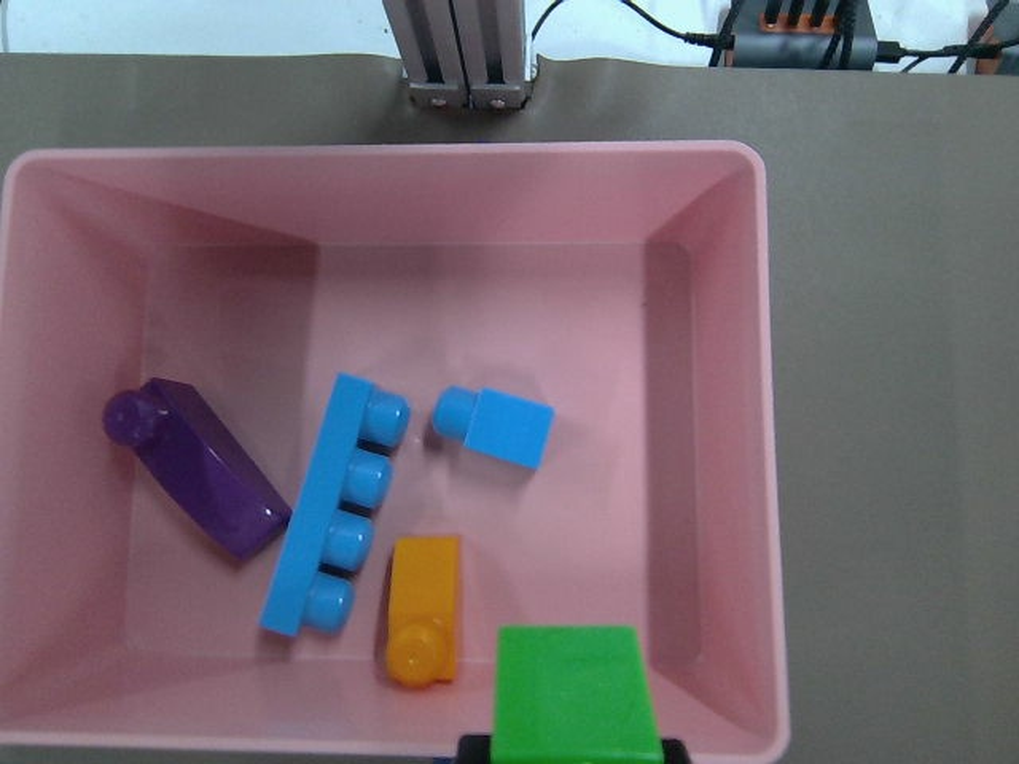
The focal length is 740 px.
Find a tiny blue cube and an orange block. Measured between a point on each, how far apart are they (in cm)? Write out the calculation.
Tiny blue cube: pixel (500, 425), depth ~ 36.2 cm
Orange block: pixel (425, 561), depth ~ 36.1 cm
Difference across the image ~ 7.6 cm
Depth difference = 36.2 - 36.1 = 0.1 cm
Distance = sqrt(difference across the image**2 + depth difference**2) = sqrt(7.6**2 + 0.1**2) = 7.6 cm
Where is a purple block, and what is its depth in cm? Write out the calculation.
Position in the image: (164, 420)
Opposite edges: (129, 390), (276, 535)
Apparent size = sqrt((276 - 129)**2 + (535 - 390)**2) = 206 px
True size ~ 10.0 cm
Distance = focal length * true size / apparent size = 740 * 10.0 / 206 = 35.9 cm
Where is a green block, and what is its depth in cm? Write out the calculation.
Position in the image: (570, 683)
Opposite edges: (495, 695), (648, 695)
Apparent size = 648 - 495 = 153 px
True size ~ 2.9 cm
Distance = focal length * true size / apparent size = 740 * 2.9 / 153 = 14.0 cm
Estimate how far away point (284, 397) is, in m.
0.40
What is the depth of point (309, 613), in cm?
36.0
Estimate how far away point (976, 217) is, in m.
0.40
